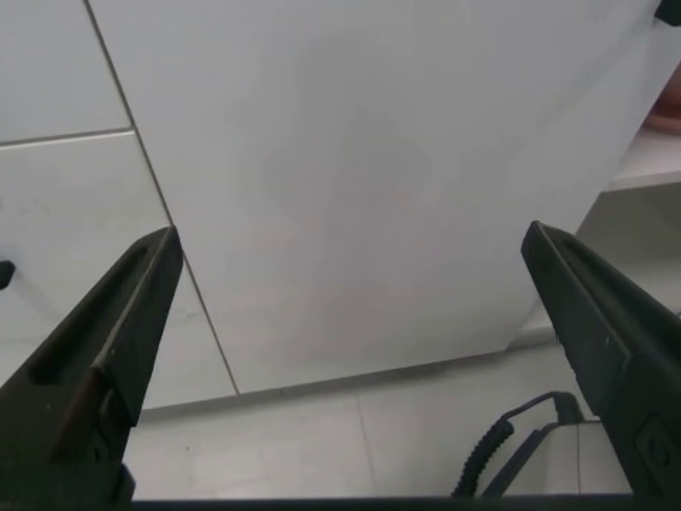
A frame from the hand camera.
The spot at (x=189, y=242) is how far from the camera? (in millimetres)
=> 363 mm.
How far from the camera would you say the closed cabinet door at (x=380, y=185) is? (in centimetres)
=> 36.2 cm.
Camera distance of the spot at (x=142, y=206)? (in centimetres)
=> 32.7 cm.
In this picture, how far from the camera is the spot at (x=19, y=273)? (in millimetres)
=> 355 mm.
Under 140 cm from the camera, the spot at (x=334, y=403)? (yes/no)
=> Yes.
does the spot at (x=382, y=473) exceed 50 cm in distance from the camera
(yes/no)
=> Yes.
